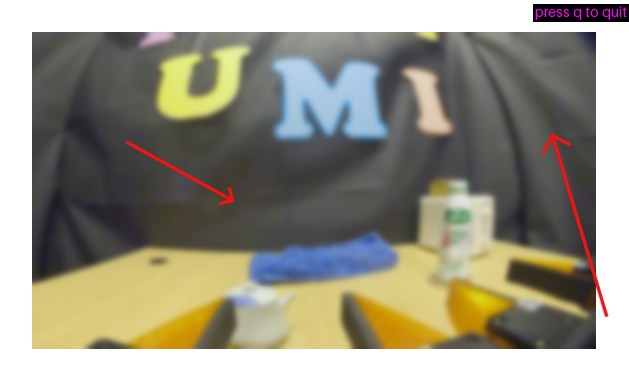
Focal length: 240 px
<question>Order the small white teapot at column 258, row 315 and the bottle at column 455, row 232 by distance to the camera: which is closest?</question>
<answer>The small white teapot</answer>
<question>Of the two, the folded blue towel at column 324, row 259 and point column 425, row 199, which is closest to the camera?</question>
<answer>The folded blue towel at column 324, row 259</answer>
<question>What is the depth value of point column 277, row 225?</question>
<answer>27.7 inches</answer>
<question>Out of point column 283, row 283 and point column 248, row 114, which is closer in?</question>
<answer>Point column 283, row 283</answer>
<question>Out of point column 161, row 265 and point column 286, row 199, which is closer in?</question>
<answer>Point column 161, row 265</answer>
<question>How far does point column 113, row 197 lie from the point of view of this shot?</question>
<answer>24.2 inches</answer>
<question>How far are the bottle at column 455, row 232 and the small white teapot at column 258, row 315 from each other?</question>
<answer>13.6 inches</answer>
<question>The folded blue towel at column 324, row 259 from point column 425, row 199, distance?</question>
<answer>14.5 inches</answer>
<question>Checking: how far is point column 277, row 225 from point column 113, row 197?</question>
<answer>23.2 inches</answer>
